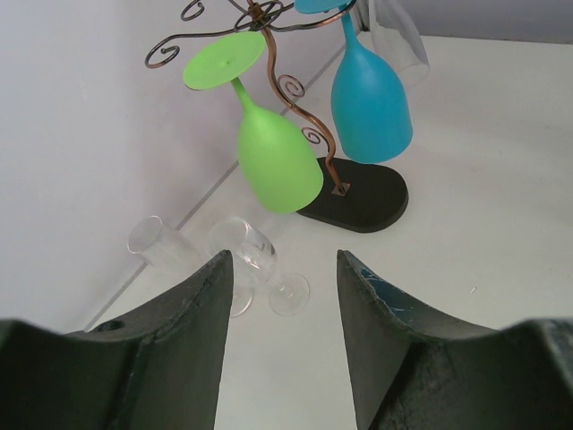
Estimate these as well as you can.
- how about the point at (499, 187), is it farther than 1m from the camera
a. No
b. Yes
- a
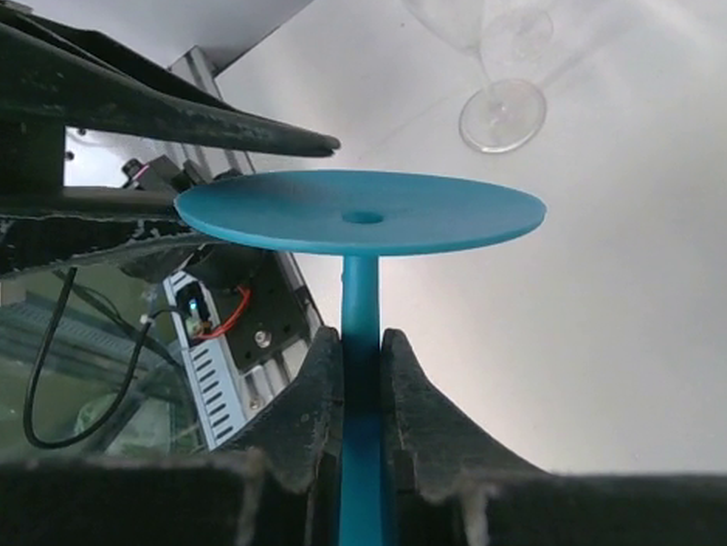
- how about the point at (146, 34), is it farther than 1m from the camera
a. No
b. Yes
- a
